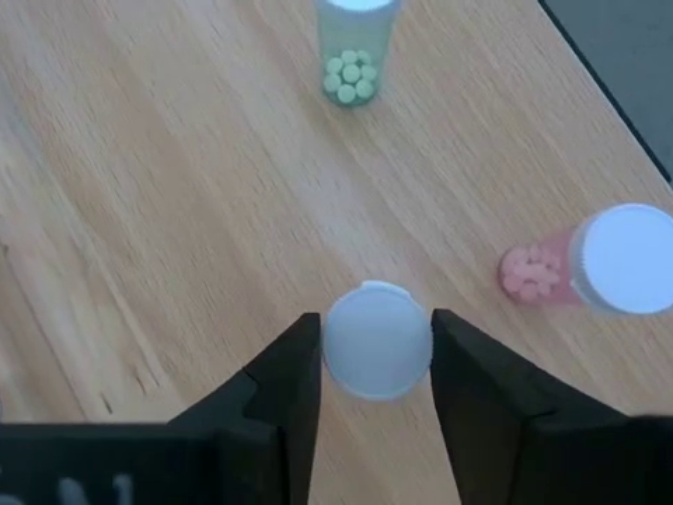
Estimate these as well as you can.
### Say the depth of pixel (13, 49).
I'd estimate 17.5cm.

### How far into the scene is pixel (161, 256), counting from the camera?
About 16.6cm.

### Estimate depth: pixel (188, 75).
I'd say 17.4cm.

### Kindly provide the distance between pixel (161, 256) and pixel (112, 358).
My estimate is 18.0cm.

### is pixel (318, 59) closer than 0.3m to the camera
yes

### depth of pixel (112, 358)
Somewhere near 30.6cm.

